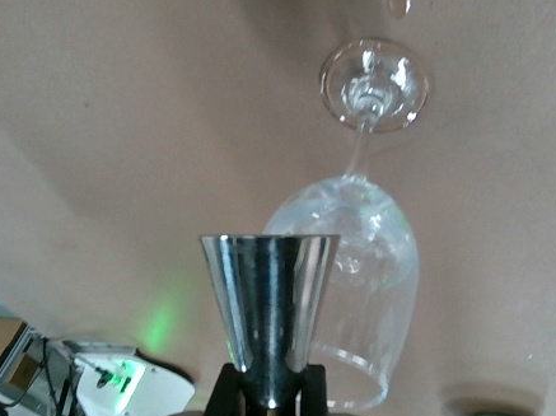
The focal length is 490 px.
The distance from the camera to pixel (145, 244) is 544 millimeters.
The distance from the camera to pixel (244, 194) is 433 millimeters.
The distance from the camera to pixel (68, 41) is 354 millimeters.
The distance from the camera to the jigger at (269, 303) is 130 millimeters.
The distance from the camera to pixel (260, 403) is 137 millimeters.
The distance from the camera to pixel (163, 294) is 626 millimeters.
